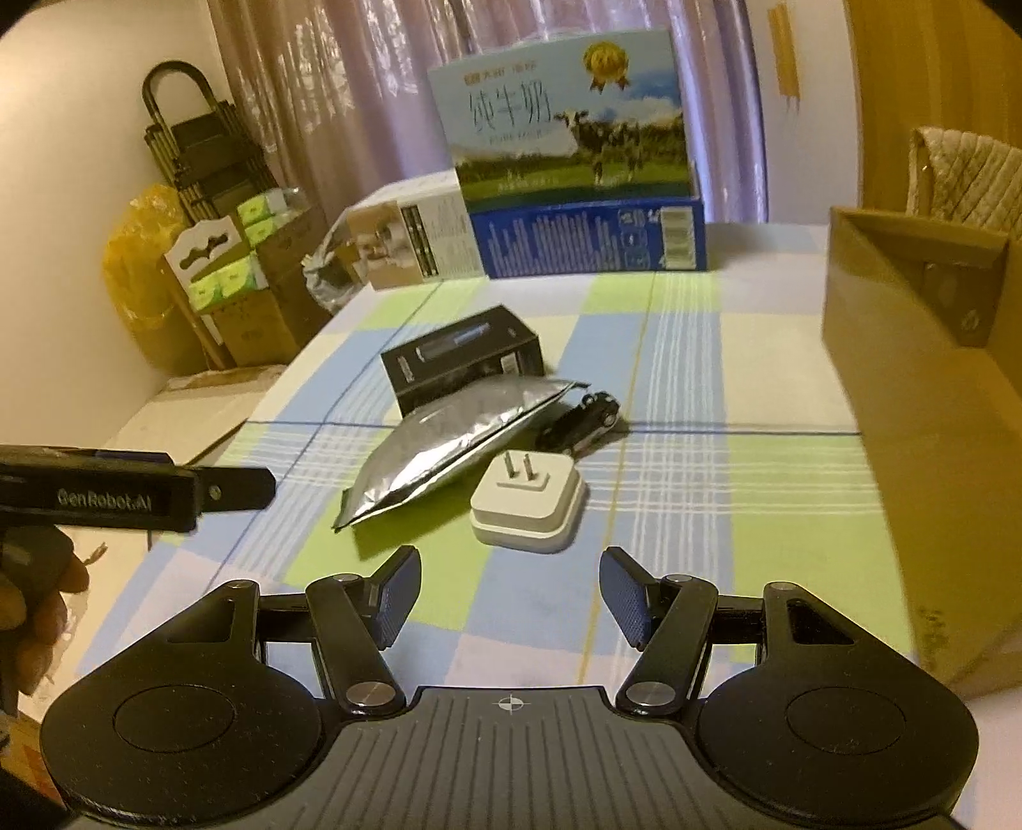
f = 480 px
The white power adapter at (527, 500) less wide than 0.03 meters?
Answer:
no
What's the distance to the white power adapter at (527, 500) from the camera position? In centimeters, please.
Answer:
28.5
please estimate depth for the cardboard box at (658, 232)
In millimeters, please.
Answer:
491
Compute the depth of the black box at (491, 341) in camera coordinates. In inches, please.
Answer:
15.7
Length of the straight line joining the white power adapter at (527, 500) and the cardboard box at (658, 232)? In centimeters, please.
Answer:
37.8
